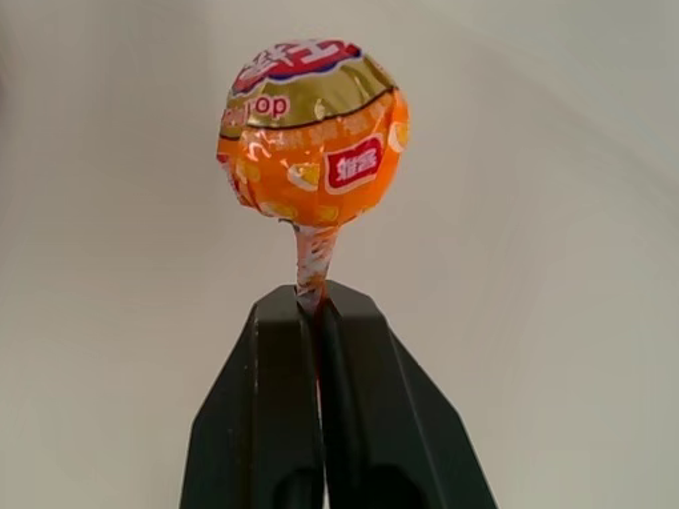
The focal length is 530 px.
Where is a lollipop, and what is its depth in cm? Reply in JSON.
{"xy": [314, 117], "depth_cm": 7.6}
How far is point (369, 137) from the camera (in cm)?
7.9
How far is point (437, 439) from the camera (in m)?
0.063
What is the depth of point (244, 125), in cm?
8.0
